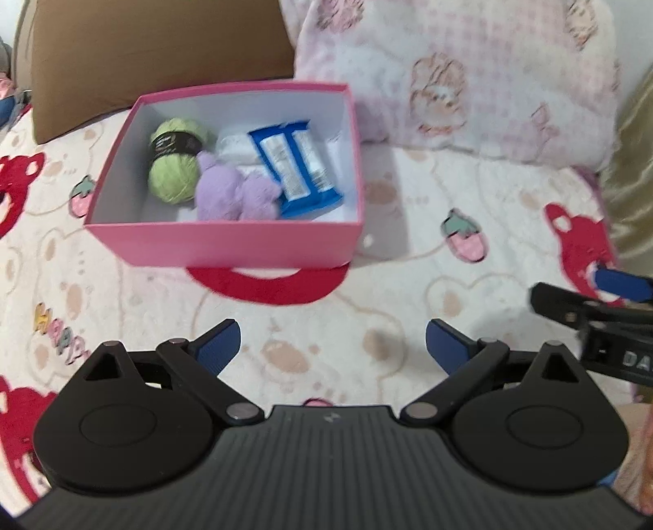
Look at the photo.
1. Depth reading at the spot at pixel (108,98)?
[A] 5 inches
[B] 15 inches
[C] 7 inches
[D] 10 inches
B
2. Give the depth of the spot at pixel (245,126) relative to the camera.
[A] 2 inches
[B] 4 inches
[C] 8 inches
[D] 16 inches
D
3. distance camera the spot at pixel (264,338)
[A] 12 inches
[B] 9 inches
A
4. Find how much deeper the spot at pixel (509,246) is than the spot at pixel (405,506) in this image.
[A] 7 inches
[B] 14 inches
B
5. Say the depth of the spot at pixel (267,378).
[A] 12 inches
[B] 21 inches
A
6. Report the depth value at the spot at pixel (528,347).
[A] 4 inches
[B] 22 inches
[C] 8 inches
[D] 13 inches
D
